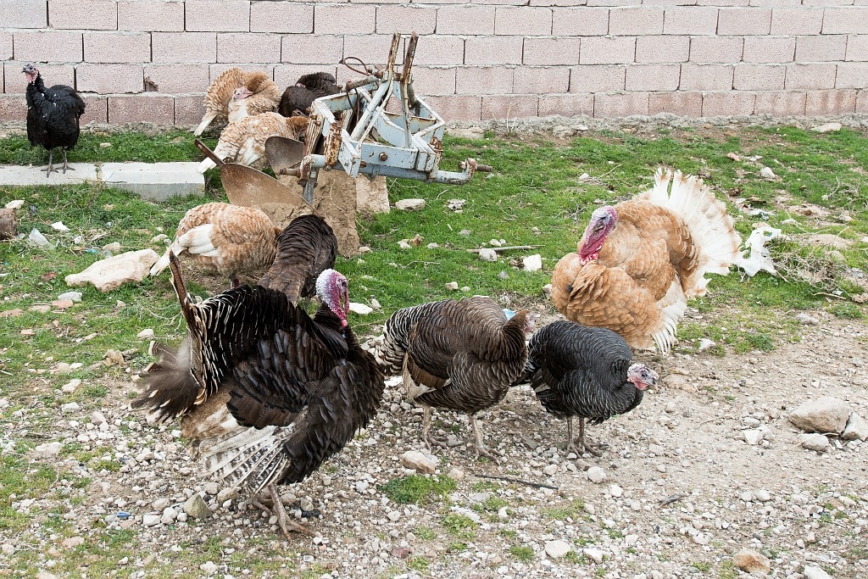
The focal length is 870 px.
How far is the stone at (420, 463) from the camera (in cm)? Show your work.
Edges: (401, 455), (435, 469)
Actual size ≈ 20.4 cm
Size in the image = √((435 - 401)² + (469 - 455)²) = 37 px
Depth = focal length · actual size / size in the image = 870 · 20.4 / 37 = 479.7 cm
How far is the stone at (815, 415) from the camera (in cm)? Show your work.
Edges: (788, 415), (848, 419)
Actual size ≈ 37.0 cm
Size in the image = √((848 - 788)² + (419 - 415)²) = 60 px
Depth = focal length · actual size / size in the image = 870 · 37.0 / 60 = 536.5 cm
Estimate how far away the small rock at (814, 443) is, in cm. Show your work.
Edges: (799, 437), (830, 446)
Actual size ≈ 19.1 cm
Size in the image = √((830 - 799)² + (446 - 437)²) = 32 px
Depth = focal length · actual size / size in the image = 870 · 19.1 / 32 = 519.3 cm
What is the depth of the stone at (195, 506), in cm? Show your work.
Edges: (192, 495), (209, 516)
Actual size ≈ 13.2 cm
Size in the image = √((209 - 192)² + (516 - 495)²) = 27 px
Depth = focal length · actual size / size in the image = 870 · 13.2 / 27 = 425.3 cm
